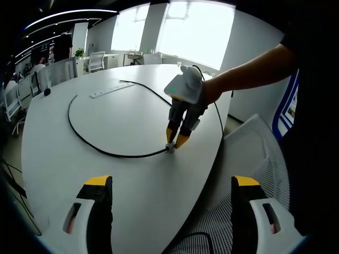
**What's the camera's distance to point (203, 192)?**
approx. 9.2 inches

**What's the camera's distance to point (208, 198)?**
approx. 8.6 inches

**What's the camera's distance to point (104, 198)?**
approx. 2.5 inches

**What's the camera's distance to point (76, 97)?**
approx. 16.1 inches

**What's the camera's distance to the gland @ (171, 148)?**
approx. 11.5 inches

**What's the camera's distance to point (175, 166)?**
approx. 10.5 inches

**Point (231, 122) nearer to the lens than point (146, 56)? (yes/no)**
no

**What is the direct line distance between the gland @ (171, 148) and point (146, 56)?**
approx. 64.1 inches

